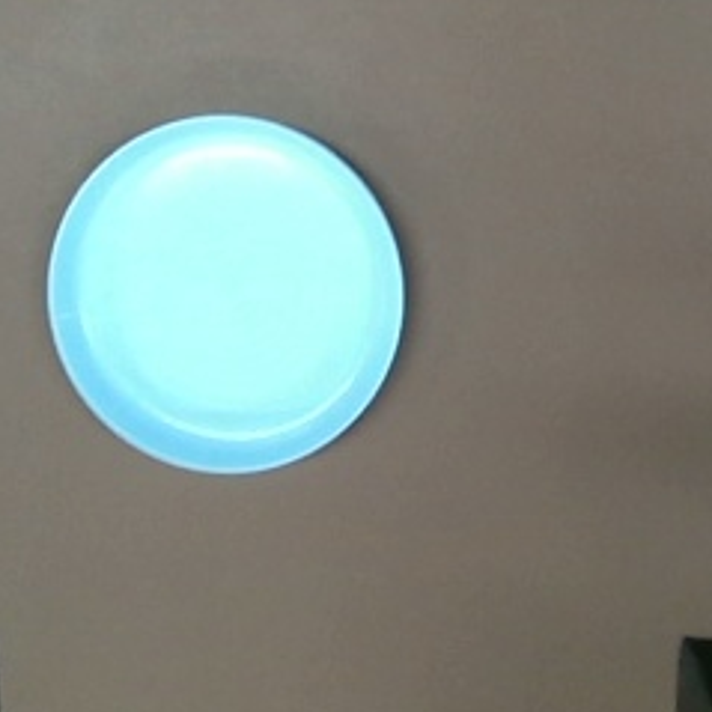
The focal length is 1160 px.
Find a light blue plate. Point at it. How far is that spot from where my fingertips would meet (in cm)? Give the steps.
Where the fingertips would meet: at (336, 702), depth: about 16.4 cm
Light blue plate: at (224, 266), depth: about 60.4 cm
Forward = object depth - fingertip depth = 60.4 - 16.4 = 44.0 cm
Right of the fingertips: about -8.6 cm
Down from the fingertips: about -6.2 cm
Distance = sqrt(forward^2 + right^2 + down^2) = sqrt(44.0^2 + (-8.6)^2 + (-6.2)^2) = 45.3 cm
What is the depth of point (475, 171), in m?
0.597
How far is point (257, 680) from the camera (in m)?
0.632
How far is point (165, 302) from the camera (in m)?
0.608
